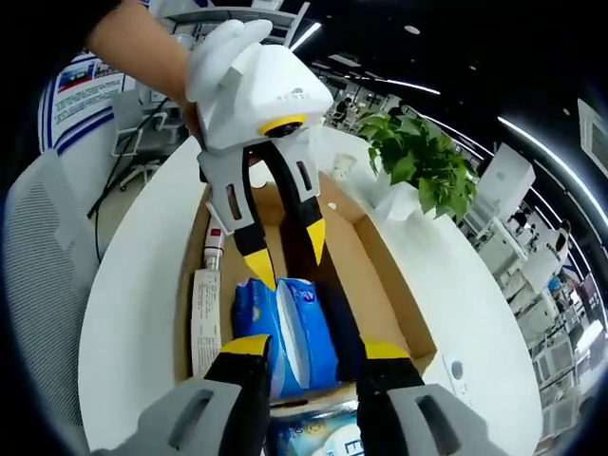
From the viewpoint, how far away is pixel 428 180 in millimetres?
398

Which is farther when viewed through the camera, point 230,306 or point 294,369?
point 230,306

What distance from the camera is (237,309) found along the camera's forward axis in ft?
0.659

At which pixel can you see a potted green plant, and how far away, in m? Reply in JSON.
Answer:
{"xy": [418, 161], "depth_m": 0.397}

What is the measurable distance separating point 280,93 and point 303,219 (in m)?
0.112

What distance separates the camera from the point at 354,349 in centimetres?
16.7

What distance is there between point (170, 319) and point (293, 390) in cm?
16.7

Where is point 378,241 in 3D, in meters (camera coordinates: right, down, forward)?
(0.121, -0.006, 0.365)

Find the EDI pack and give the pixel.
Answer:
(313, 443)

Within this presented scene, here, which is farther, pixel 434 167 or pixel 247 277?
pixel 434 167

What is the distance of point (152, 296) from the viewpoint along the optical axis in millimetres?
193

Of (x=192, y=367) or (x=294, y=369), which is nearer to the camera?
(x=192, y=367)

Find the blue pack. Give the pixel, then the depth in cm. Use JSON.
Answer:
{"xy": [290, 323], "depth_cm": 18.3}

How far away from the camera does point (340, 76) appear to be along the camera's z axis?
180.55 inches

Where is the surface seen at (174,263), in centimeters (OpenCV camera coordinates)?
(-20.4, 2.7, 24.0)

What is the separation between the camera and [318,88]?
7.9cm

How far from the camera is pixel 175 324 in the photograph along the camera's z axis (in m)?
0.185

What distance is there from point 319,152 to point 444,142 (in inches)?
21.10

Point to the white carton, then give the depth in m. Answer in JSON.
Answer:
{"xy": [203, 309], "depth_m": 0.157}

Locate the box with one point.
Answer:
[366,275]

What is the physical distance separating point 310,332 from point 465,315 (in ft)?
1.405

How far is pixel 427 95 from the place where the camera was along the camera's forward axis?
155.13 inches
